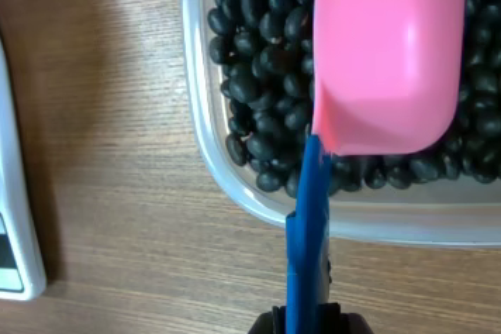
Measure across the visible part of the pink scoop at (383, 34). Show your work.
True size ≈ 3.7 cm
Endpoints: (314, 34), (460, 36)
Apparent size = √((460 − 314)² + (36 − 34)²) = 146 px
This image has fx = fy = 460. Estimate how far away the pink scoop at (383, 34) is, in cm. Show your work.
Distance = focal length × true size / apparent size = 460 × 3.7 / 146 = 11.7 cm
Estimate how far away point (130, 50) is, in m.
0.25
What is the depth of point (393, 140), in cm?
12.2
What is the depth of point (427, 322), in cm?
21.5
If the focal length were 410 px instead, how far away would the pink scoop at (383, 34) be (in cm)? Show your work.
Distance = focal length × true size / apparent size = 410 × 3.7 / 146 = 10.4 cm
